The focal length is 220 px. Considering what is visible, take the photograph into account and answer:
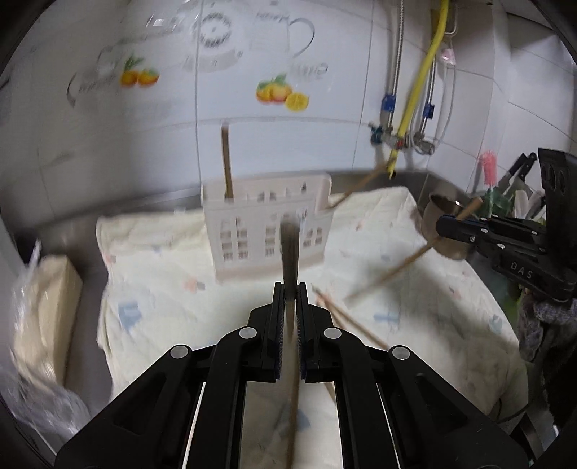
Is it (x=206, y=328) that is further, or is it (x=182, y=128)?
(x=182, y=128)

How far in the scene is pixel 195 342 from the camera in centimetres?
24.5

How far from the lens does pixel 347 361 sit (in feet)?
0.197

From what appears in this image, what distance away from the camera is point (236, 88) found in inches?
11.61

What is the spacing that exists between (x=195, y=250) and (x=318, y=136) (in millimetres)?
316

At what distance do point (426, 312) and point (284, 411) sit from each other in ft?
0.882

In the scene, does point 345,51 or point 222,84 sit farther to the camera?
point 345,51

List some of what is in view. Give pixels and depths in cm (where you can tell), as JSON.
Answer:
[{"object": "blurred chopstick", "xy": [289, 249]}, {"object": "white utensil holder", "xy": [267, 231], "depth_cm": 30.3}, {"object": "cloth", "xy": [173, 307], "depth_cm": 28.1}]

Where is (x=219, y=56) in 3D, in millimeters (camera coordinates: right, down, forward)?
(-110, -273, 249)

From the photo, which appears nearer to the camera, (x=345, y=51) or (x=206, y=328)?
(x=206, y=328)

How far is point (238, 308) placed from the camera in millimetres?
301

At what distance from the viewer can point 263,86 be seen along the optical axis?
30.9cm

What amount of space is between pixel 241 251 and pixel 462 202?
60.4cm

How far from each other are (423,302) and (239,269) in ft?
1.031

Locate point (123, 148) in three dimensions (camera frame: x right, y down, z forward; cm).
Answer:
(-27.1, -13.7, 26.6)

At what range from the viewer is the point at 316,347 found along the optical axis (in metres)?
0.072

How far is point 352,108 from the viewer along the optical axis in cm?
39.4

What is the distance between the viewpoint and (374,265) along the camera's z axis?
39.5 cm
